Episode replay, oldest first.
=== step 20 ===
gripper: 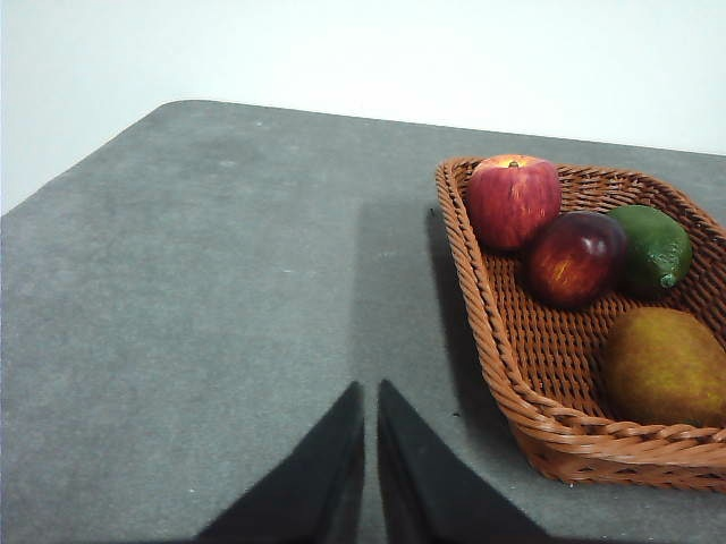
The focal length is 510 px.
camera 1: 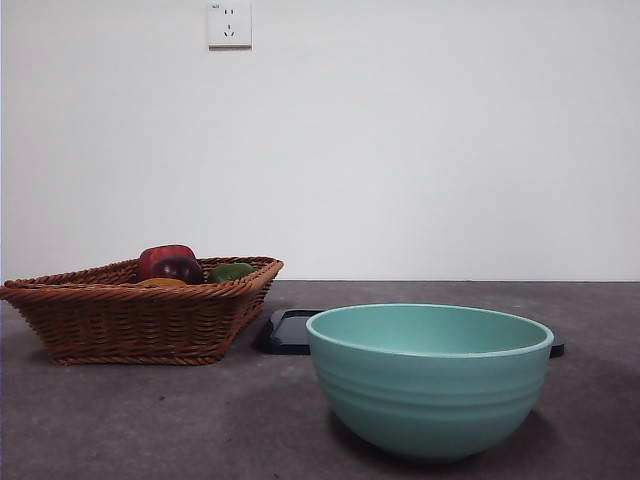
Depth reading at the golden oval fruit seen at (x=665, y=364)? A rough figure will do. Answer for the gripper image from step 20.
25 cm
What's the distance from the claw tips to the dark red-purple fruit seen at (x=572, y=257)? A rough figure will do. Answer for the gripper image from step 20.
23 cm
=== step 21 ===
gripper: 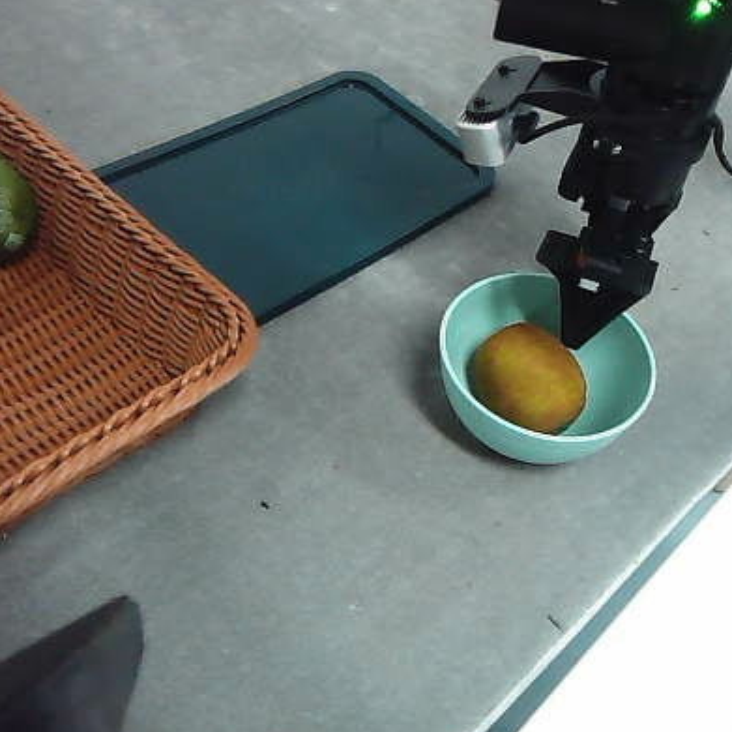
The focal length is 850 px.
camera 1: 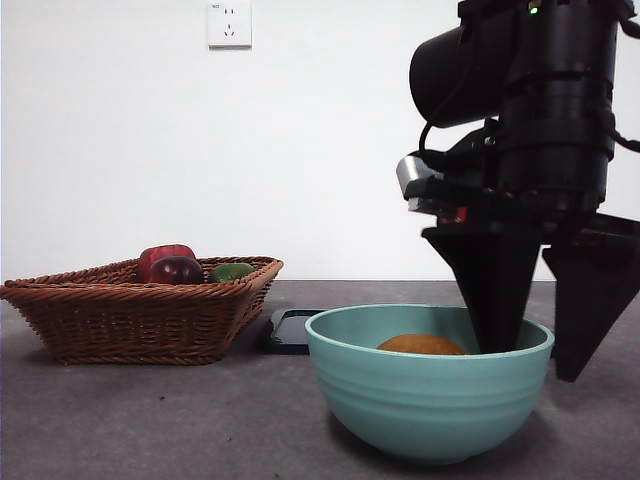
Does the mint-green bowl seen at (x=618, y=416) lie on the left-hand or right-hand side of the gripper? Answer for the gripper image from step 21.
Right
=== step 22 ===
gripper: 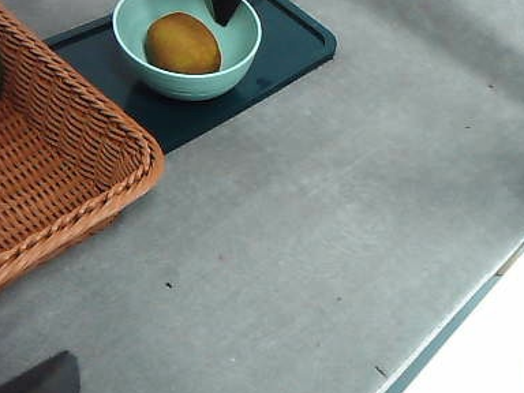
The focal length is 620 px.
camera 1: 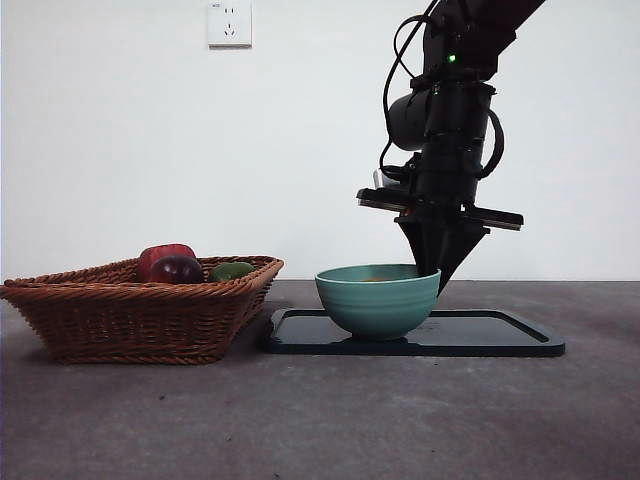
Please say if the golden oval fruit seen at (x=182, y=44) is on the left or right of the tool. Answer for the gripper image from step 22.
Left
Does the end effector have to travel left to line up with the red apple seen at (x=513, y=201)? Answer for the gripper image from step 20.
No
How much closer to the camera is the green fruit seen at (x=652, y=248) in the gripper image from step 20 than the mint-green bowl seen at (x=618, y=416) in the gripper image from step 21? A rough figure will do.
13 cm
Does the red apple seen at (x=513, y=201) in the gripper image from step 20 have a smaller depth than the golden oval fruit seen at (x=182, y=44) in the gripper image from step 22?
Yes
